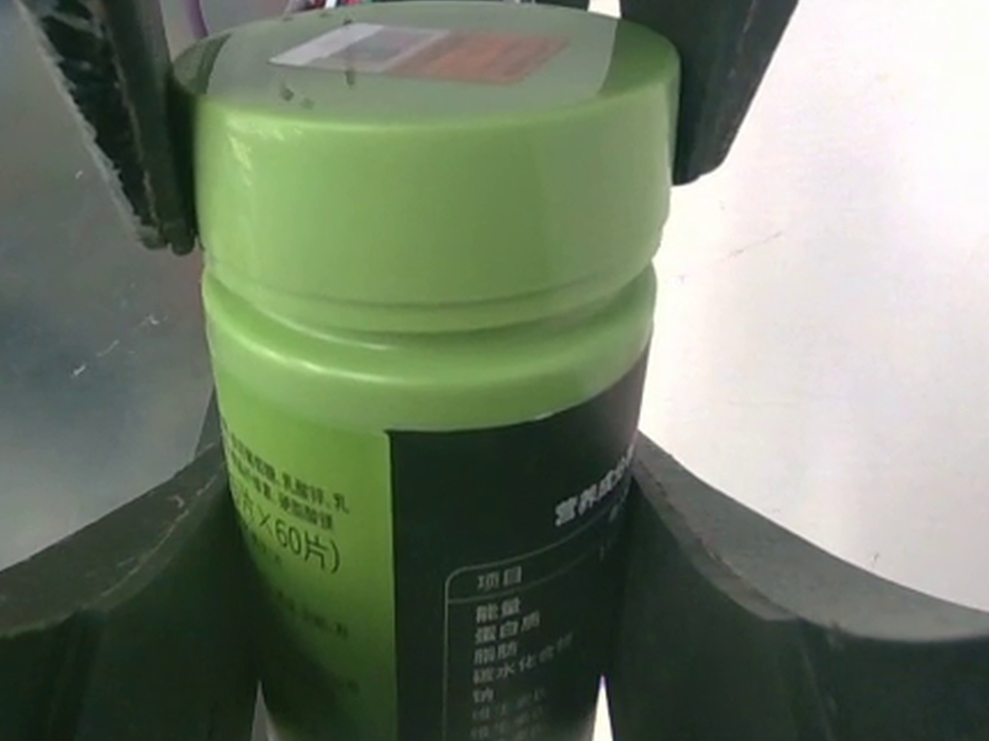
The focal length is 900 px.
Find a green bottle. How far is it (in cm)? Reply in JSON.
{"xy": [398, 684], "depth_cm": 10.2}
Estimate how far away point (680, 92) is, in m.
0.093
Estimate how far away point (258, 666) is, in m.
0.122
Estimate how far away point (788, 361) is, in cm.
34.9
